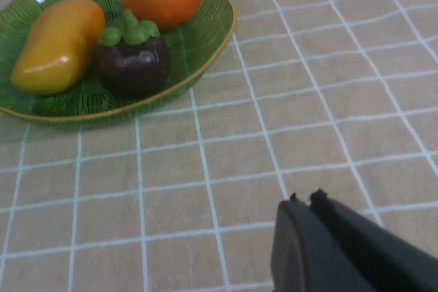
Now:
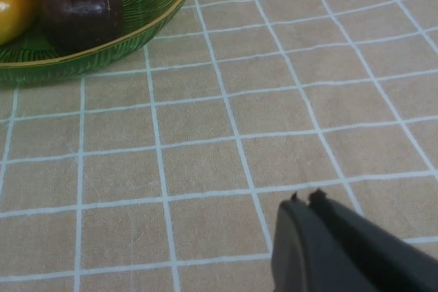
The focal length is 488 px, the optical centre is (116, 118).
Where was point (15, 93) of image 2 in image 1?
[79, 135]
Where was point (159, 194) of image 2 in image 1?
[211, 225]
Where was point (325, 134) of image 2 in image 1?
[357, 167]
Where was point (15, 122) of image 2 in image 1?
[82, 162]
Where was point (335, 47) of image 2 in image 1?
[365, 81]
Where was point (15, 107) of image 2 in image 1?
[80, 148]
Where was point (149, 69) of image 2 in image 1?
[195, 108]
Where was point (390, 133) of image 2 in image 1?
[415, 165]
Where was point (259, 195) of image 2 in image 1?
hidden
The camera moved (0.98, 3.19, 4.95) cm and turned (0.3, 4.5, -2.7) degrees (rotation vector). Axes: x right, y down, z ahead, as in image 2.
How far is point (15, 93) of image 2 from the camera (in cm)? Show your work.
Match in image 1: (79, 135)
Lens distortion: small
Without the rotation = (79, 135) rotated by (-0.3, -4.5, 2.7) degrees = (39, 135)
Shift in y = 135 - 93 = 42 px
Pixels from centre = 135 - 118 = 17 px
Depth = (focal length * move down - pixels from centre * move ahead) / shift = (488 * 3.19 - 17 * 4.95) / 42 = (1556.72 - 84.15) / 42 = 1472.57 / 42 = 35.1 cm
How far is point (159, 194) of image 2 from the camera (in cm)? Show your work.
Match in image 1: (211, 225)
Lens distortion: small
Without the rotation = (211, 225) rotated by (-0.3, -4.5, 2.7) degrees = (167, 230)
Shift in y = 230 - 194 = 36 px
Pixels from centre = 230 - 118 = 112 px
Depth = (focal length * move down - pixels from centre * move ahead) / shift = (488 * 3.19 - 112 * 4.95) / 36 = (1556.72 - 554.4) / 36 = 1002.32 / 36 = 27.8 cm
